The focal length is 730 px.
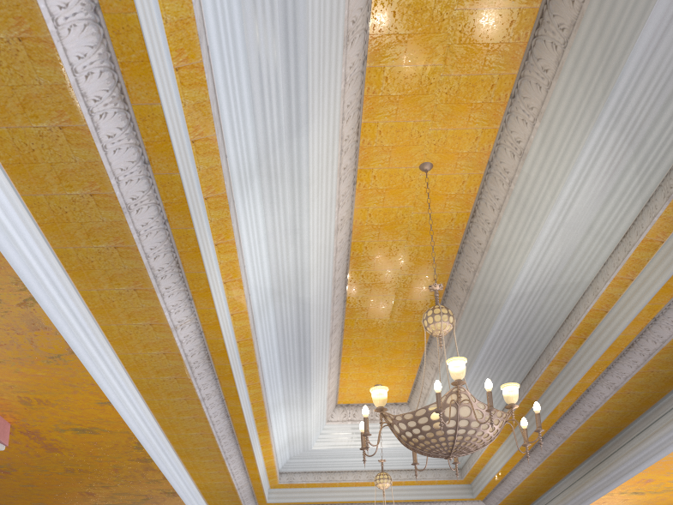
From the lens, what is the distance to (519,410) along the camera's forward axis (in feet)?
23.5

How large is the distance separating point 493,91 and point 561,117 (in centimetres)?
47

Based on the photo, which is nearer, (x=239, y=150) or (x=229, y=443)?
(x=239, y=150)

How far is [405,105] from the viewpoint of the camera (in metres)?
4.88

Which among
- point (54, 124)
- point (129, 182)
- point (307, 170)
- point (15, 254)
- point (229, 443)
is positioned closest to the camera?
point (15, 254)

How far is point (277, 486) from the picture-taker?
938 cm

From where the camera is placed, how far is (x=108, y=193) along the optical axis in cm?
357

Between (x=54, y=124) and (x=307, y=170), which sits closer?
(x=54, y=124)

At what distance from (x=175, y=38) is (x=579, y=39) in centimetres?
212

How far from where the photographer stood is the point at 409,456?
9.45m

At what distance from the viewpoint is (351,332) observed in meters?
7.45

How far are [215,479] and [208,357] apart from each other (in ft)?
10.3

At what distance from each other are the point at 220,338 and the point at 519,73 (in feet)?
8.11

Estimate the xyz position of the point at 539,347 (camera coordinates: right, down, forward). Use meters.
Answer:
(1.75, 0.82, 6.41)

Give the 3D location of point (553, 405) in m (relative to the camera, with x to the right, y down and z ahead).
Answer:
(1.95, 1.35, 6.54)

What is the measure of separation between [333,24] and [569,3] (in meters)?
1.19

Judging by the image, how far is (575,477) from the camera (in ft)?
26.5

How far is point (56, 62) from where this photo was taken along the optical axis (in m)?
2.92

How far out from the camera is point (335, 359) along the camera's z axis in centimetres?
777

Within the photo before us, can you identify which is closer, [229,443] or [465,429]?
[465,429]

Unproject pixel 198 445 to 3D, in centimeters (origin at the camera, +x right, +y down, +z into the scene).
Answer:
(-133, 181, 682)

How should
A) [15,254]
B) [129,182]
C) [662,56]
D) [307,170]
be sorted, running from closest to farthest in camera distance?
[15,254], [129,182], [662,56], [307,170]

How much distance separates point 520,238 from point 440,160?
795 mm
